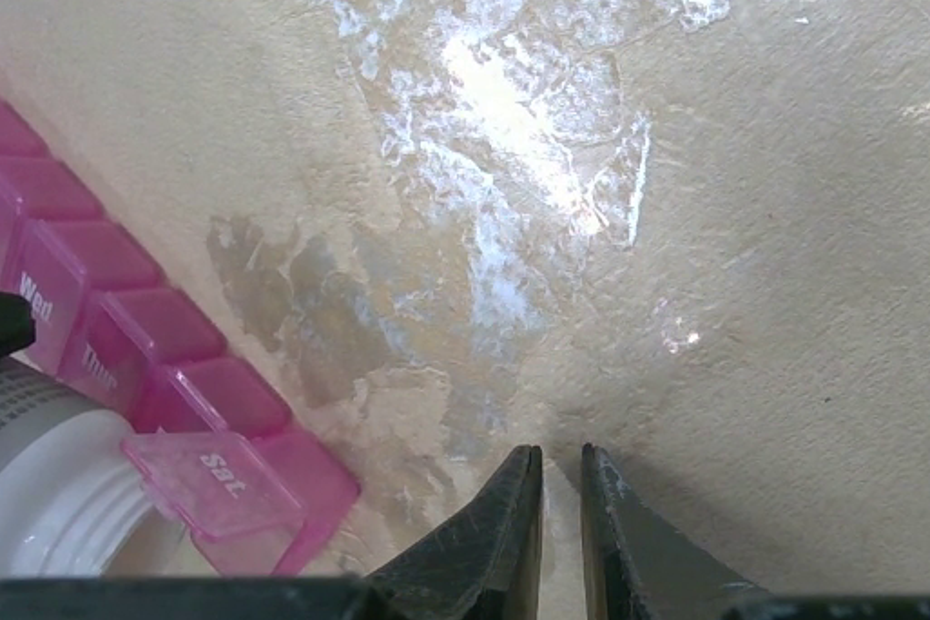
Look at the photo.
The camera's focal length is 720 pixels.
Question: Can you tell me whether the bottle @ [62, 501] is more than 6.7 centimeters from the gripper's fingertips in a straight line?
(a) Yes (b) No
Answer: (a) Yes

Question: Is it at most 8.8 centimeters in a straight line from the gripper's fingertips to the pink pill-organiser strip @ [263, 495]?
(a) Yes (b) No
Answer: (a) Yes

